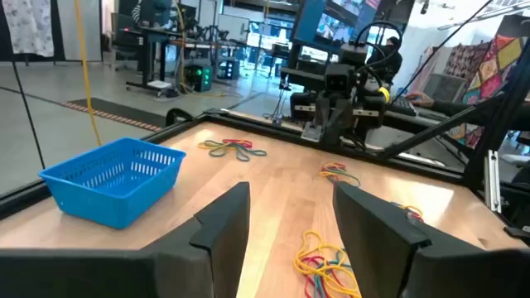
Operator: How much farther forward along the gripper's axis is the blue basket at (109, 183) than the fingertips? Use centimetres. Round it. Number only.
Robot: 26
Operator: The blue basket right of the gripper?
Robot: No
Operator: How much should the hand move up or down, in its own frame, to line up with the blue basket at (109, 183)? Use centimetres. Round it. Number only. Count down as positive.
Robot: 12
